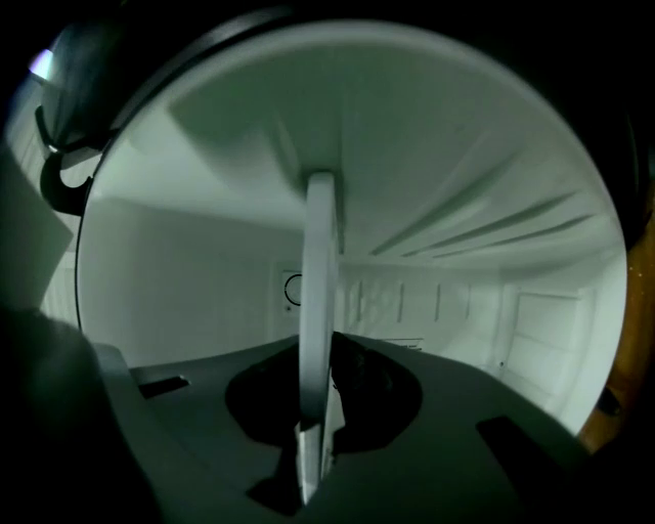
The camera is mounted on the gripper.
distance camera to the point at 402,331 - 20.6 cm
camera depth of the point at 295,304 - 21.4 cm
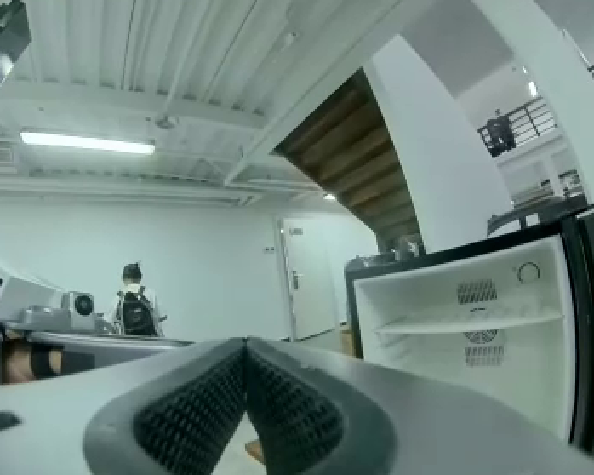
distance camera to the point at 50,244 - 237.6 cm
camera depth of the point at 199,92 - 203.0 cm
